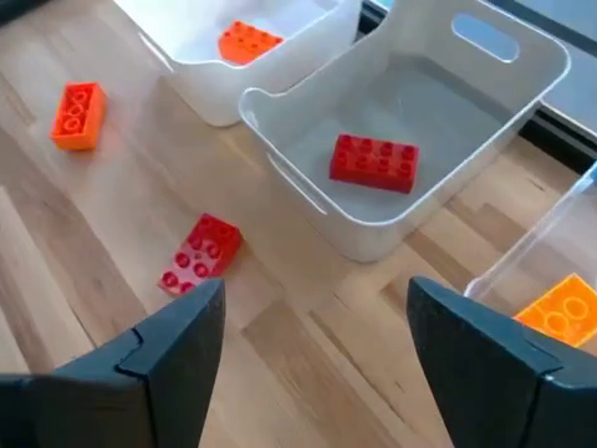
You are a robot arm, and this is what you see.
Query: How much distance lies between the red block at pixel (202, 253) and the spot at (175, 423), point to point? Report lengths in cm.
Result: about 22.5 centimeters
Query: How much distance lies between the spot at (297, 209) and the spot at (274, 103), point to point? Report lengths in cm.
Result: about 8.4 centimeters
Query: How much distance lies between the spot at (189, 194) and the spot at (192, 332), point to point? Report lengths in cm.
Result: about 27.3 centimeters
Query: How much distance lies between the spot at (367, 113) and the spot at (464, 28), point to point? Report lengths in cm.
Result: about 10.1 centimeters
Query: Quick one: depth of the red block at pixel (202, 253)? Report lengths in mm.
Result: about 290 millimeters
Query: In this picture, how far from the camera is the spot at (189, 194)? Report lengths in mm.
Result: about 337 millimeters
